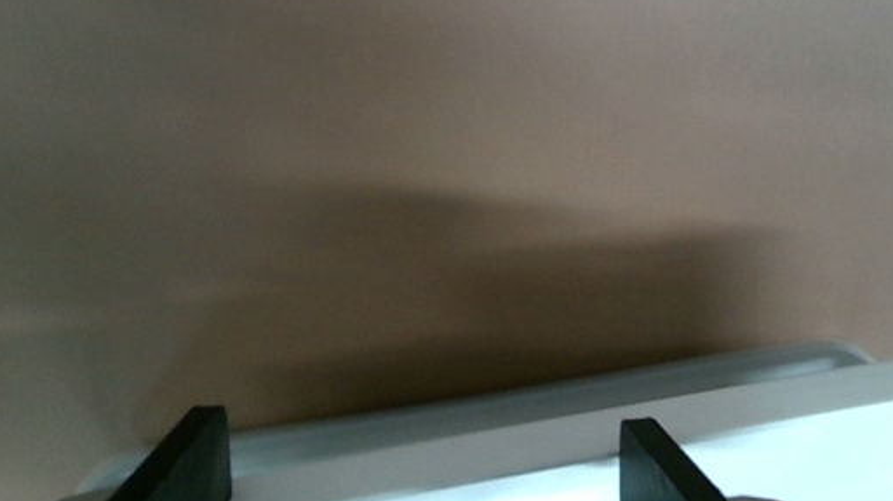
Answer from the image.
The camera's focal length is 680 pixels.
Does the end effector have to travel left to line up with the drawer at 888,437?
Nope
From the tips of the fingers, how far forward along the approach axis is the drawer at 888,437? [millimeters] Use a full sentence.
The remaining forward travel before the fingers are even with the drawer at 888,437 is 27 millimeters.
